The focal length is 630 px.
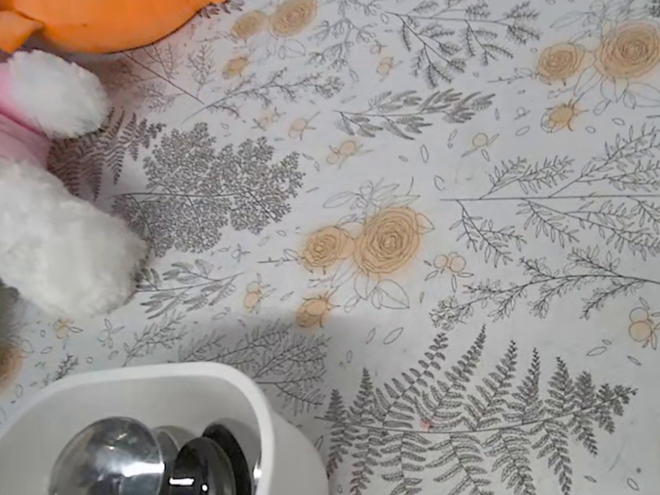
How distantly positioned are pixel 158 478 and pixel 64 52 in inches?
14.31

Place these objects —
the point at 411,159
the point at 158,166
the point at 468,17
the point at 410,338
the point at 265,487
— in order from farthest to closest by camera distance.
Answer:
the point at 158,166
the point at 468,17
the point at 411,159
the point at 410,338
the point at 265,487

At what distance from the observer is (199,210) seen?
18.01 inches

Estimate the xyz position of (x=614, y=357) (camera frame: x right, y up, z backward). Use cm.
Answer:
(12.9, -4.5, -26.2)

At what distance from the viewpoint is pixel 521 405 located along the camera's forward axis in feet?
0.901

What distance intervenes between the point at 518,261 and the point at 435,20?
188mm

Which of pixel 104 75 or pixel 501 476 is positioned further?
pixel 104 75

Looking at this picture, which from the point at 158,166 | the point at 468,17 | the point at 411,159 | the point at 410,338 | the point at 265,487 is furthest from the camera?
the point at 158,166

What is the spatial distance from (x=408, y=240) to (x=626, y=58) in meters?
0.157

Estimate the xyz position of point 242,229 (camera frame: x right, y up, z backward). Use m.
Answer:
(-0.048, 0.008, -0.428)

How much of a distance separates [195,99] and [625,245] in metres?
0.341

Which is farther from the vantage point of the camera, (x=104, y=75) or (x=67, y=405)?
(x=104, y=75)

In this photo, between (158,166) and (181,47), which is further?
(181,47)

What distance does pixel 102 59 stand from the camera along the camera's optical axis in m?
0.608

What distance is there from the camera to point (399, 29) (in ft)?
1.465

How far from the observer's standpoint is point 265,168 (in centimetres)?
44.5

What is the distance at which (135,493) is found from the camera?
1.141 feet

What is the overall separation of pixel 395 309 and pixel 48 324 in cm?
25.3

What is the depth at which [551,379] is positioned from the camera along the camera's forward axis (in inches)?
10.77

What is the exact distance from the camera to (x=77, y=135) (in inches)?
20.43

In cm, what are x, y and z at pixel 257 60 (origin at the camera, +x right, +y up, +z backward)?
(-4.3, 12.1, -50.5)

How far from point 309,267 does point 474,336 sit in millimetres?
117

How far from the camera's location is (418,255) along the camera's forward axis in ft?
1.144
